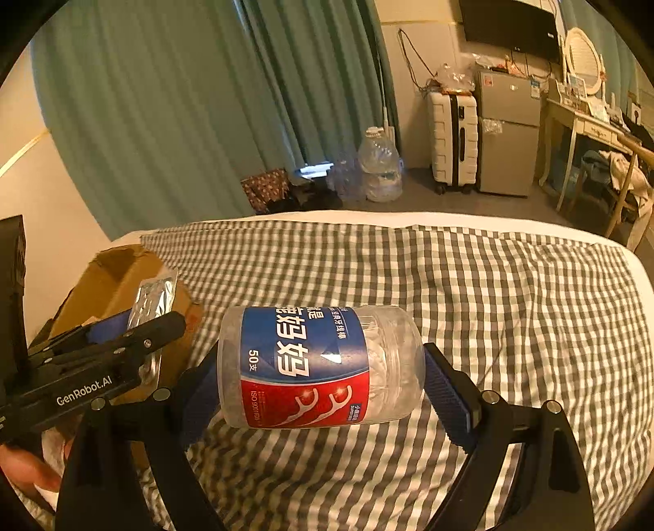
<question>Which has the lower depth value, the bed located at (491, 286) or the floss-pick jar located at (319, 368)? Tell me briefly.</question>
<answer>The floss-pick jar is the nearer one.</answer>
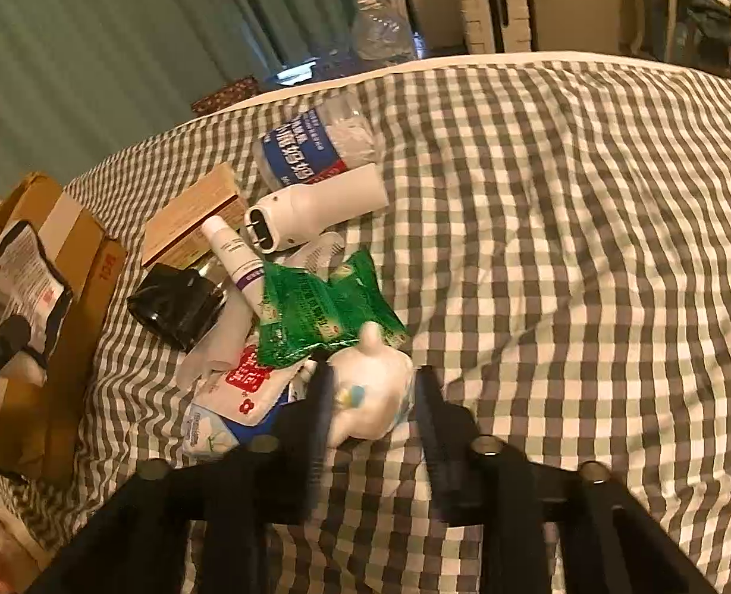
<question>Which has the lower depth value, the checked bedsheet located at (583, 268) or the cardboard box located at (83, 259)? Tell me briefly.</question>
<answer>The checked bedsheet is the nearer one.</answer>
